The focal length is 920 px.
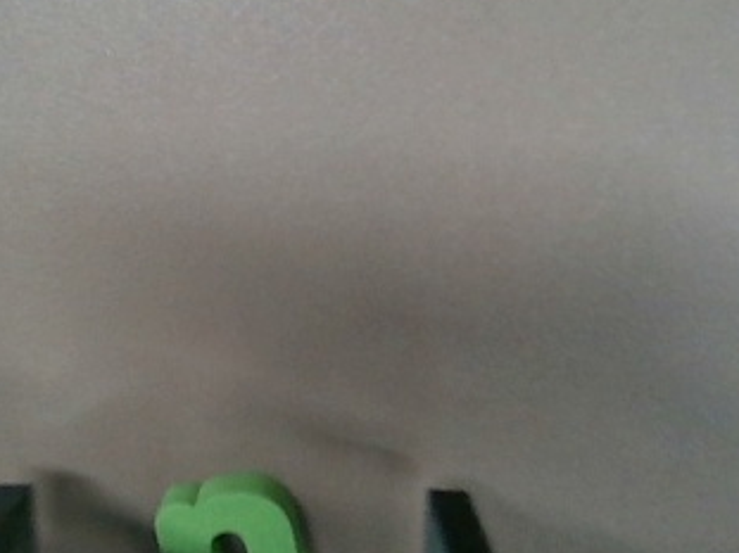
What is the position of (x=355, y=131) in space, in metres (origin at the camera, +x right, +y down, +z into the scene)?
(-0.003, -0.024, 0.152)

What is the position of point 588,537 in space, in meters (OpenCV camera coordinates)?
(0.038, 0.046, 0.171)

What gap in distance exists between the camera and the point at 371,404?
0.535 feet

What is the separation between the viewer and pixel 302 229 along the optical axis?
0.16 m

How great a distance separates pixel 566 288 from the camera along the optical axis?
6.30 inches

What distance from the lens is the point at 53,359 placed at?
0.16 meters

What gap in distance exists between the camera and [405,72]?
150mm

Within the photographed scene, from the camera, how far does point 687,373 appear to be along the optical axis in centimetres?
16.4

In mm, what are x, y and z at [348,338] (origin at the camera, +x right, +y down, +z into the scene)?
(-4, 10, 160)

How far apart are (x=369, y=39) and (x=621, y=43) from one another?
41 millimetres

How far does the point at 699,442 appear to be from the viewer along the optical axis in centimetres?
16.7

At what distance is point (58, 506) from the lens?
16.5 cm

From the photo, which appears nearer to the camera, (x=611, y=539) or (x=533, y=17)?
(x=533, y=17)

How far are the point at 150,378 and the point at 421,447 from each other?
0.160 feet

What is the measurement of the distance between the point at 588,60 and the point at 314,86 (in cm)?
4.5

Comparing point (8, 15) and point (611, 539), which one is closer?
point (8, 15)

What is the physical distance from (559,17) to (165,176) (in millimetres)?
70

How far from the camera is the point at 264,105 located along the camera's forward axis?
151 mm

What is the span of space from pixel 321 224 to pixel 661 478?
2.94 inches

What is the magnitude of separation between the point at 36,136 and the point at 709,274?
0.12m
